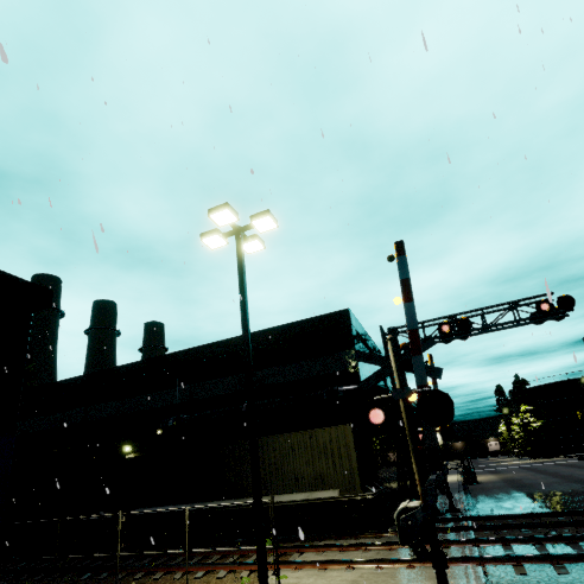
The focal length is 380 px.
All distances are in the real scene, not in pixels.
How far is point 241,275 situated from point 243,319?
4.60ft

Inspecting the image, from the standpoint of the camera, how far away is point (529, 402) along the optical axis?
213 feet

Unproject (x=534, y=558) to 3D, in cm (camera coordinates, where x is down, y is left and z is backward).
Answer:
(623, -564, -825)

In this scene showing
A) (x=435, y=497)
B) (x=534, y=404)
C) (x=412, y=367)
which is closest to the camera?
(x=435, y=497)

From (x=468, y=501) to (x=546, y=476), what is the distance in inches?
623

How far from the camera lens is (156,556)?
13.8 meters

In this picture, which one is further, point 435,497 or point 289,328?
point 289,328

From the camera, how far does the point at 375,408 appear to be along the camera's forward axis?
7.97 metres

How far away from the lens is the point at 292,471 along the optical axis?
1518cm

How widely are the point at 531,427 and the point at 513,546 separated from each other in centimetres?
6486

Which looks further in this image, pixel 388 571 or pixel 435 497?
pixel 388 571

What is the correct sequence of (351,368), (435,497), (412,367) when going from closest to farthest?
(435,497), (412,367), (351,368)

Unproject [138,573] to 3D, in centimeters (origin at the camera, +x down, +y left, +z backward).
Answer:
(914, 494, -1142)

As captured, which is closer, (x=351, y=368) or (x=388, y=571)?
(x=388, y=571)

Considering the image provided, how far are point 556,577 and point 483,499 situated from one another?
54.9ft

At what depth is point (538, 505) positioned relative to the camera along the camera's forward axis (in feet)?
57.7

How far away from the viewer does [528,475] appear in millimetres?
34314

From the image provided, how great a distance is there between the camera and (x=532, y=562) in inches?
324

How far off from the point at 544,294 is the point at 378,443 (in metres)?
11.5

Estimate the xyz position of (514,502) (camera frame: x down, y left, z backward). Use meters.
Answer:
(11.29, -11.81, -19.14)

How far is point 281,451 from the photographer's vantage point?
15630 mm

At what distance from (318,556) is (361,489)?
3.28m

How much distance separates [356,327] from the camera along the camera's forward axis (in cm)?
2270
